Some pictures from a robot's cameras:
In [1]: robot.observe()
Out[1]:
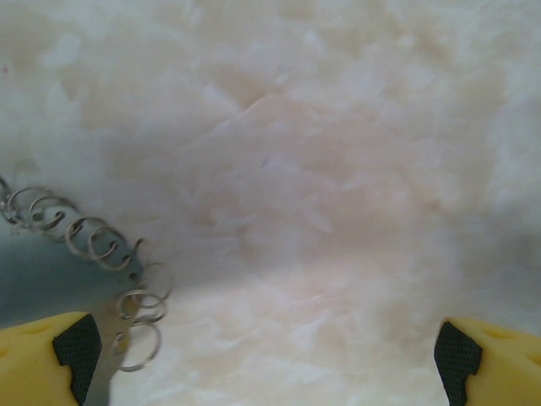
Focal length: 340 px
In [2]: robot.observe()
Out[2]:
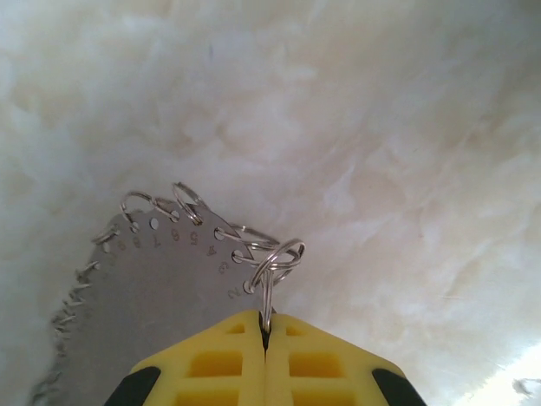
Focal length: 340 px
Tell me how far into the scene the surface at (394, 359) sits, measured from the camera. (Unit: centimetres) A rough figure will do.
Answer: 14 cm.
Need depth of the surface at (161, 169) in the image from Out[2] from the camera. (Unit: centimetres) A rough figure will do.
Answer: 17 cm.
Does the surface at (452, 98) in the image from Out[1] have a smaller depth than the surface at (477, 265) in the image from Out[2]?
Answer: No.
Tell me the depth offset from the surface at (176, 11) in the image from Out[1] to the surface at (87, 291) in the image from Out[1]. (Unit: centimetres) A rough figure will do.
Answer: -5 cm.
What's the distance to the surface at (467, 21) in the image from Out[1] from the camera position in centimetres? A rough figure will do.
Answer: 29 cm.
